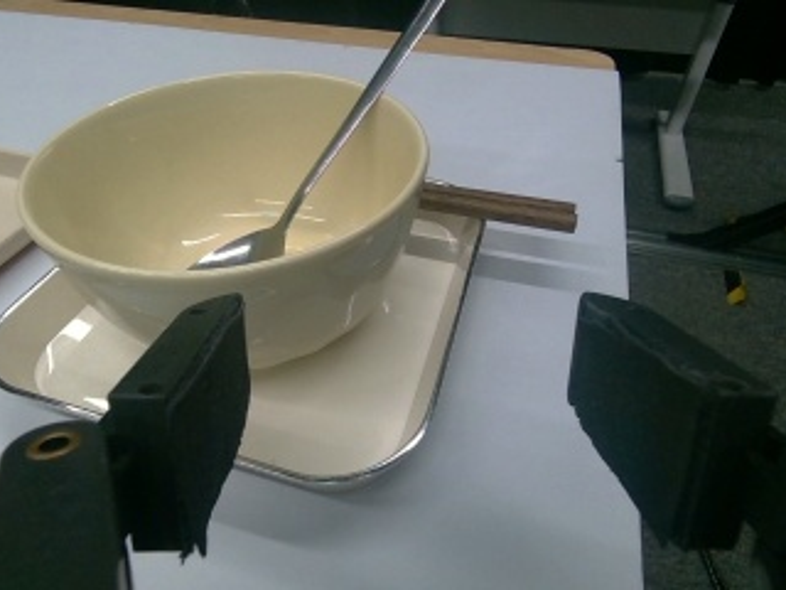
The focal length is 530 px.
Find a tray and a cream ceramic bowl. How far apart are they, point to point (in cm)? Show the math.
Tray: at (342, 404), depth ≈ 17.7 cm
Cream ceramic bowl: at (173, 170), depth ≈ 20.7 cm
Difference across the image ≈ 10.8 cm
Depth difference = 20.7 − 17.7 = 3.0 cm
Distance = √(difference across the image² + depth difference²) = √(10.8² + 3.0²) = 11.2 cm
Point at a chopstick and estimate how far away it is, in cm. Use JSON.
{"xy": [531, 212], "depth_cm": 21.1}
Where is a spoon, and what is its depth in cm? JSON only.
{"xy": [261, 247], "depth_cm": 19.1}
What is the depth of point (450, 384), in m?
0.18
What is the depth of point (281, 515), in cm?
15.1
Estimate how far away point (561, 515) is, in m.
0.15
